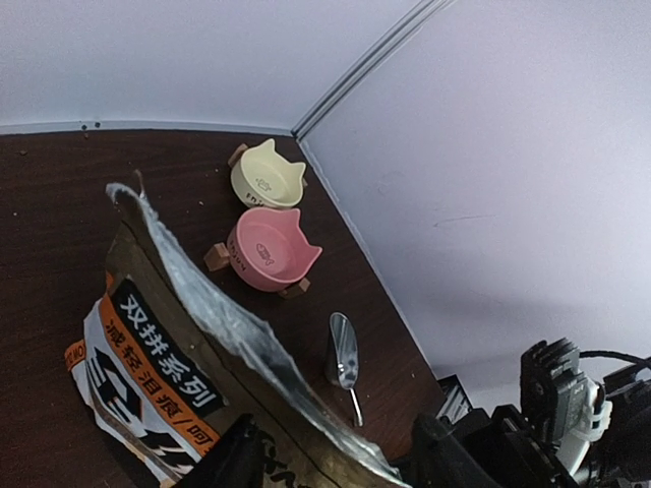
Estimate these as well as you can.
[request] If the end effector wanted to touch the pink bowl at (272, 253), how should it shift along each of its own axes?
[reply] 4.0 inches to the left, 5.0 inches down and 16.2 inches forward
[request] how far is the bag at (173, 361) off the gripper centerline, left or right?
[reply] 2.2 inches to the left
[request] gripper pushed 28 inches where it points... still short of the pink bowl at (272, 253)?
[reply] No
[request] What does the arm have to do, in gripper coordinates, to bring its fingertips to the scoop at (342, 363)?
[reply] 0.3 inches to the right, 9.7 inches down and 11.8 inches forward
